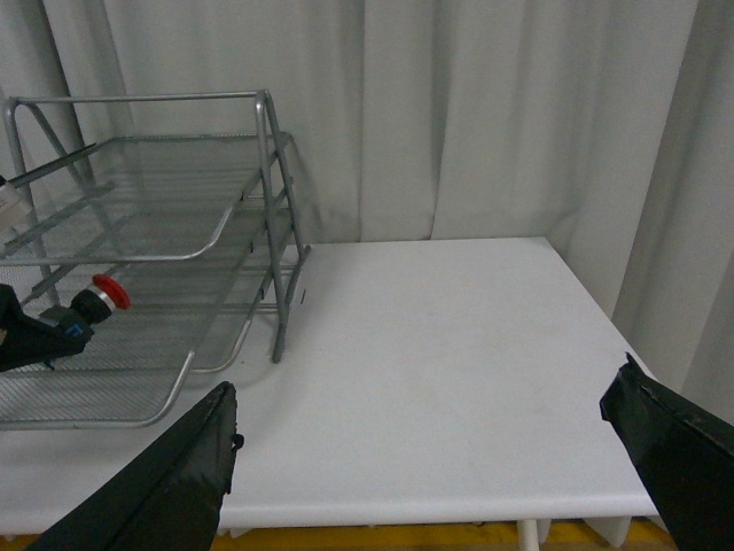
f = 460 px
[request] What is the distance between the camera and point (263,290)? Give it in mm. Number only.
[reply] 516
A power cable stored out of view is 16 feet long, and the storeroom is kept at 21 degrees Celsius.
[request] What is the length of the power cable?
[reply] The power cable is 16 feet long.
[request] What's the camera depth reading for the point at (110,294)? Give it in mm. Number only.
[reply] 369
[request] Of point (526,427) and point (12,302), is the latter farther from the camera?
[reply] no
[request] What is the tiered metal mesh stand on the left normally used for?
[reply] Holding or storing items
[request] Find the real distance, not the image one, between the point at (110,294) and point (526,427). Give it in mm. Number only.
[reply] 377
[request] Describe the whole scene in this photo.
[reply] A white table stands in front of pale curtains, with a grey metal mesh rack on its left side. A dark object with a red end is on the rack, next to a black gripper-like shape at the left edge. Two dark gripper fingers reach in from the bottom corners, and most of the tabletop is empty.
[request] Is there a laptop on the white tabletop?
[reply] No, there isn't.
